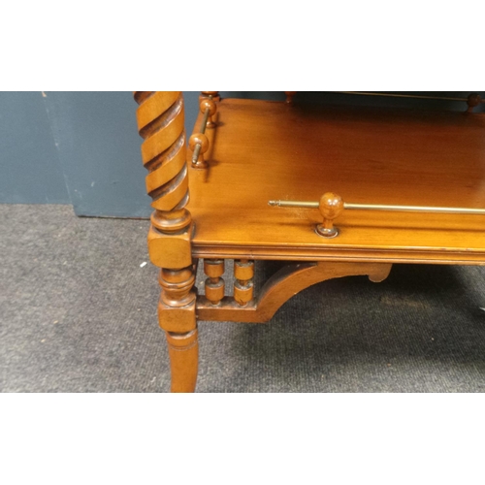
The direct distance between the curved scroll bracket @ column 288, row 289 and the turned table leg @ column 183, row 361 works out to 13.1 cm.
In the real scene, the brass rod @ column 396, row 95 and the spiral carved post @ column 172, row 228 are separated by 43.7 cm, point to point.
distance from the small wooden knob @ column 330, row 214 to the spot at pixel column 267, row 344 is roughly 27.8 cm
